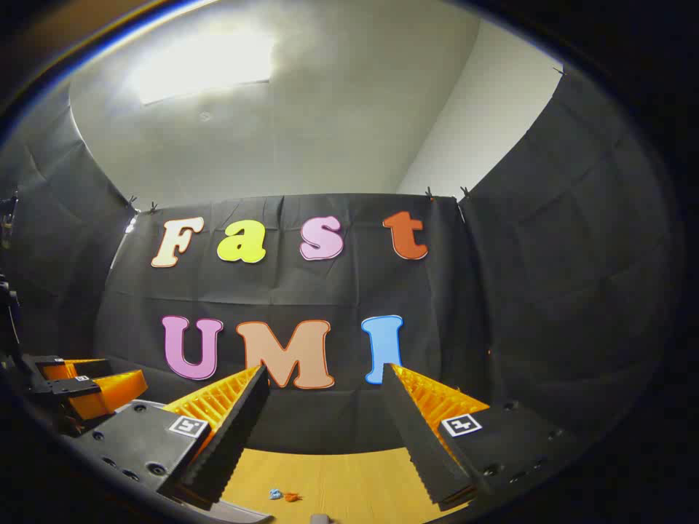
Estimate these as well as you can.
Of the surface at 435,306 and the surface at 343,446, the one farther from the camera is the surface at 435,306.
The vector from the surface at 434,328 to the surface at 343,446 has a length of 24.0 in.
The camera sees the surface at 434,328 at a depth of 33.9 in.
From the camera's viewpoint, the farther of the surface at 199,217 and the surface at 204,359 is the surface at 199,217.
